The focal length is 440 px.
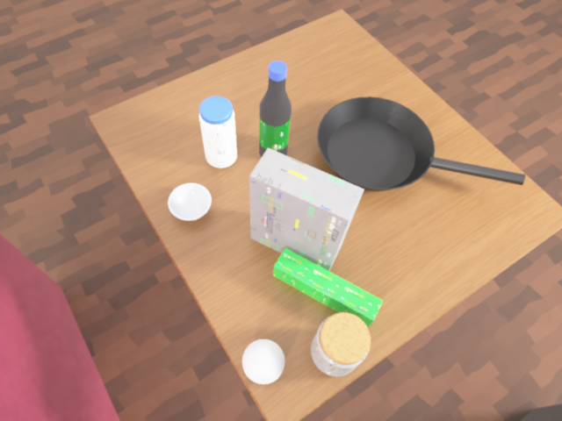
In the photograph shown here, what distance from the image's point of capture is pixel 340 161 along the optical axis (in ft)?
3.03

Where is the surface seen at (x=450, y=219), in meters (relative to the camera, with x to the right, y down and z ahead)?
(0.333, 0.018, 0.873)

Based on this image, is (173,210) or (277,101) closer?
(277,101)

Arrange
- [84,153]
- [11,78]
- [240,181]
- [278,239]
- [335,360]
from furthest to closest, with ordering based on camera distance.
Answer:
[11,78]
[84,153]
[240,181]
[278,239]
[335,360]

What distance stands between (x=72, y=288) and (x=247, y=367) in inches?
39.36

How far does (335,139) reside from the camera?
37.53 inches

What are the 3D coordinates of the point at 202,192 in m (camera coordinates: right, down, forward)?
(-0.154, -0.035, 0.855)

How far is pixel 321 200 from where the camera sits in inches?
24.80

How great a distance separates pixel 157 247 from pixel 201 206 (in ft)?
2.41

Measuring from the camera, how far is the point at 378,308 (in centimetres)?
72.7

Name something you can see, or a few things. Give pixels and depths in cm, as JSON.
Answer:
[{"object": "bottle", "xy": [275, 111], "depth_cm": 79.1}, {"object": "box", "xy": [300, 208], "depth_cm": 65.1}, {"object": "jar", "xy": [218, 131], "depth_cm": 79.8}]

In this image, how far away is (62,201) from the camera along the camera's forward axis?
5.224ft

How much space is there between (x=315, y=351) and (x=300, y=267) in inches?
5.64

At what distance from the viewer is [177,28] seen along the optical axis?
208.4 cm

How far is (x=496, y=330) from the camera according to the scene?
4.728 feet

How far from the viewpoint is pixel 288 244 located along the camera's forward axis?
771 millimetres

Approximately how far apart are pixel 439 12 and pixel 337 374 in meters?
2.10

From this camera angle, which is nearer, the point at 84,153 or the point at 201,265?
the point at 201,265
